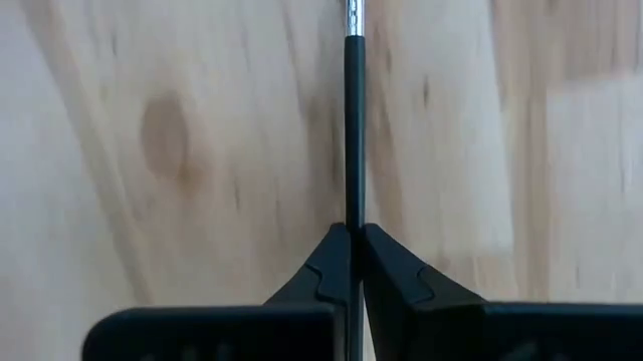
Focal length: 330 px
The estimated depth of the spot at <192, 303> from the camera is 4.5 in.
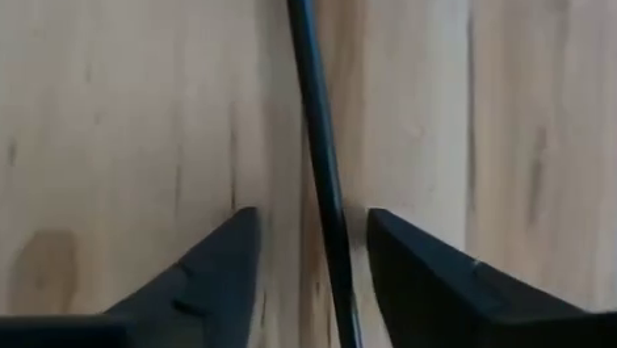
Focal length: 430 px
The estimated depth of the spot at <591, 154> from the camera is 4.2 in.
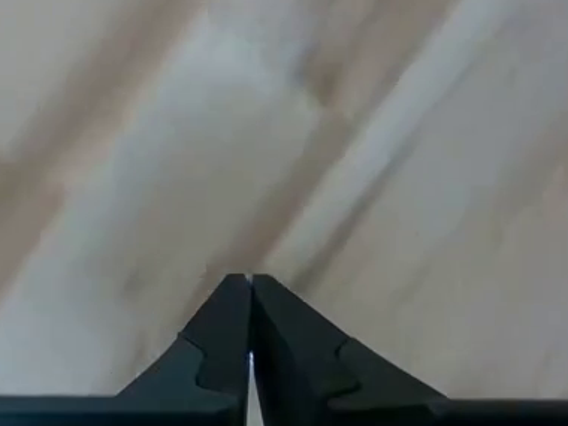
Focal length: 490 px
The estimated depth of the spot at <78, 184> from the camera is 3.8 in.
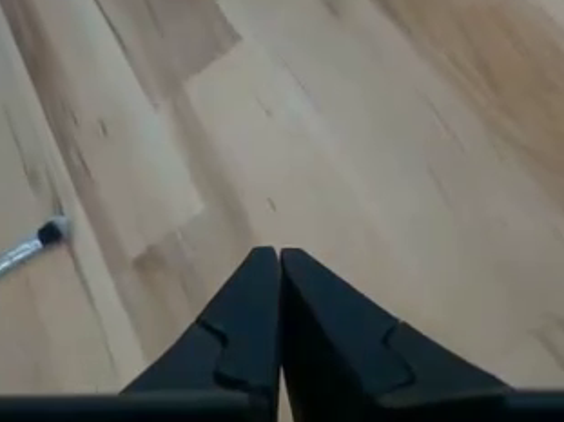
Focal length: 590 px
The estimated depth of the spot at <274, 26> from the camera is 8.5 in.
